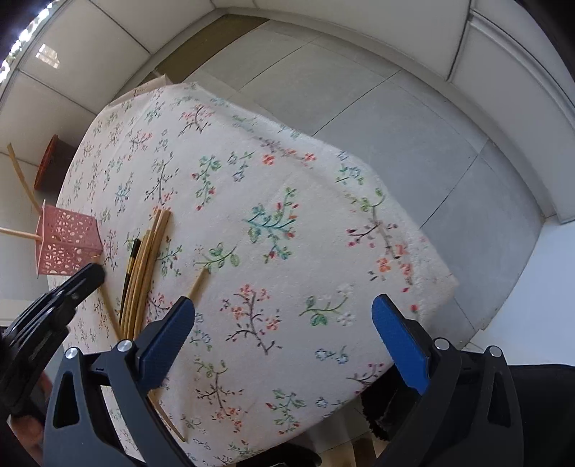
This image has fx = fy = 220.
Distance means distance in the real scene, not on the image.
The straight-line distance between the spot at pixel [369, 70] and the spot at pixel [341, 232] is 56.3 cm.
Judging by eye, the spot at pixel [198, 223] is 18.8 cm from the camera.
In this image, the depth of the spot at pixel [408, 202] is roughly 38.3 cm.
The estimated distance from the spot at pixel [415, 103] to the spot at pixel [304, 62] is 33.2 cm.
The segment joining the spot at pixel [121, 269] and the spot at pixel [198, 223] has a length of 13.5 cm.
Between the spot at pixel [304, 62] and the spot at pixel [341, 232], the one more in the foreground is the spot at pixel [341, 232].
